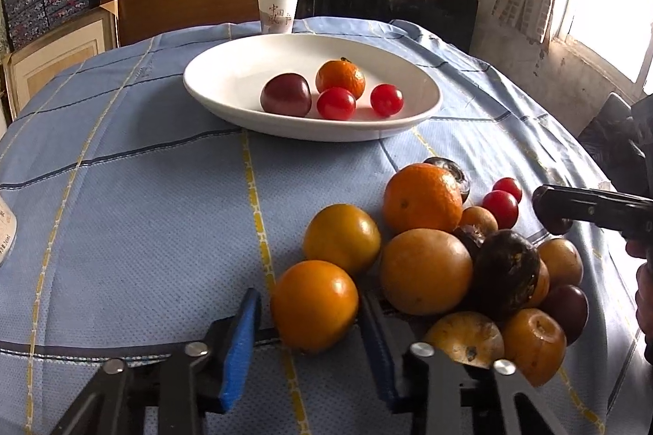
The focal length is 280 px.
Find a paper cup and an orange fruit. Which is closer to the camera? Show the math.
Paper cup: pixel (278, 13), depth ≈ 37.3 cm
Orange fruit: pixel (315, 305), depth ≈ 10.3 cm
Compare the depths: 10.3 < 37.3
Answer: orange fruit
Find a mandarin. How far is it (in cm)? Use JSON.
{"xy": [341, 78], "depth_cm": 21.7}
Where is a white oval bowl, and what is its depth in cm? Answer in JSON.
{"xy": [220, 75], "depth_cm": 26.3}
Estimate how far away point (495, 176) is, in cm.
22.1
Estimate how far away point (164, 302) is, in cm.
13.0
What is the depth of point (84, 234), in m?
0.149
